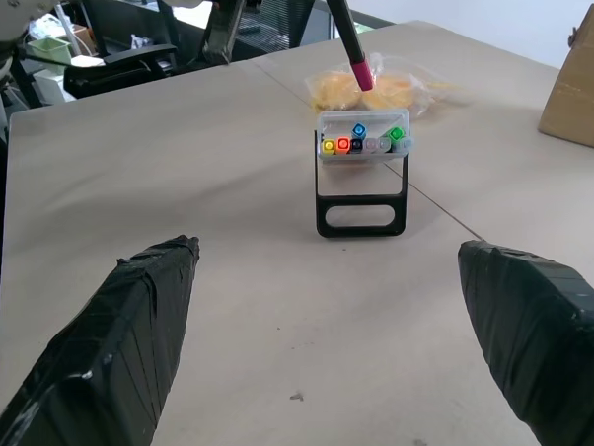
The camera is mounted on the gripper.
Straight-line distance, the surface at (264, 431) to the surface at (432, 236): 215 mm.
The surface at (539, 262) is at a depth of 77 mm.
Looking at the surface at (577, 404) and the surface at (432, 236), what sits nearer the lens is the surface at (577, 404).
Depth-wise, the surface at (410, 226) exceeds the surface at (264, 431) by 130 mm.
